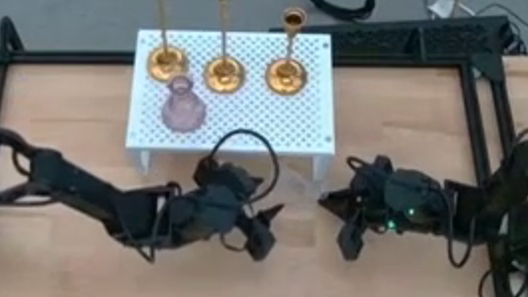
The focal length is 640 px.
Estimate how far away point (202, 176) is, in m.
1.01
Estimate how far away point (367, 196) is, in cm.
92.5
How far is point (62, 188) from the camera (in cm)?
75.1
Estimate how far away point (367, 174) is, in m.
0.94
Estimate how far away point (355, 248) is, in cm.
95.3
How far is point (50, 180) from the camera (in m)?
0.73
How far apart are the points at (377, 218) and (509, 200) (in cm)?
21.1
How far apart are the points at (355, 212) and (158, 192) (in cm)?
31.6
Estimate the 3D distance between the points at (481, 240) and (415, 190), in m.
0.12
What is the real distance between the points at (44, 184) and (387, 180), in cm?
51.3
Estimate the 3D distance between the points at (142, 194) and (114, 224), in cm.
5.8
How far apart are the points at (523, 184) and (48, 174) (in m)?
0.56
